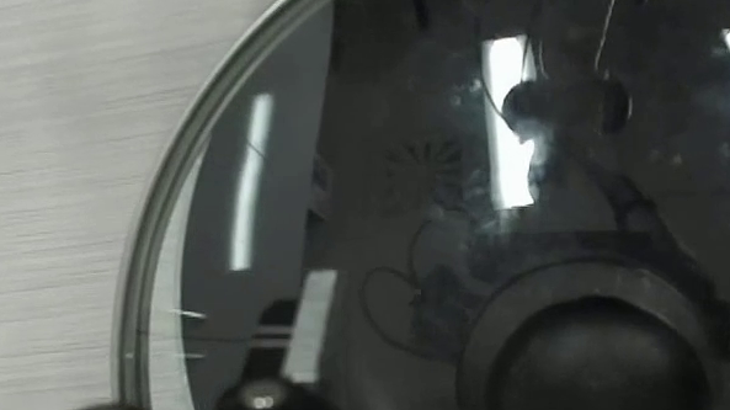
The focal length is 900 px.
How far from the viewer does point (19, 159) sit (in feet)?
1.341

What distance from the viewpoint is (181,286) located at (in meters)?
0.253

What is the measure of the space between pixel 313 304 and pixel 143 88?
0.269 metres

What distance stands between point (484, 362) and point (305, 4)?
0.352 feet

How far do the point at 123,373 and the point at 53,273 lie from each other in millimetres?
175

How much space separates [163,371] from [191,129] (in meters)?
0.068

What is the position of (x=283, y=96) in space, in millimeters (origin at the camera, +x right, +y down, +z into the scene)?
(-21, -29, 244)

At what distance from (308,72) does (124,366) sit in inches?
3.72

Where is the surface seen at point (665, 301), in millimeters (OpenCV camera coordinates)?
(65, 21, 191)

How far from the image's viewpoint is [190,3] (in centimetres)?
38.1

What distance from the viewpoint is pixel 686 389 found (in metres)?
0.185

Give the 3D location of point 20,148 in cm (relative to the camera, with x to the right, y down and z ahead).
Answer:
(-15.1, -2.5, 40.8)

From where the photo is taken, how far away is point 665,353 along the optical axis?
18.5cm

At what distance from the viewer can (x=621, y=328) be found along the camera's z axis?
0.187 meters

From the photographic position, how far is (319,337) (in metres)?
0.133

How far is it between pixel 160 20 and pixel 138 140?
0.052 m

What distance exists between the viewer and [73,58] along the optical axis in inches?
15.62

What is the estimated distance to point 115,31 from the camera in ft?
1.280
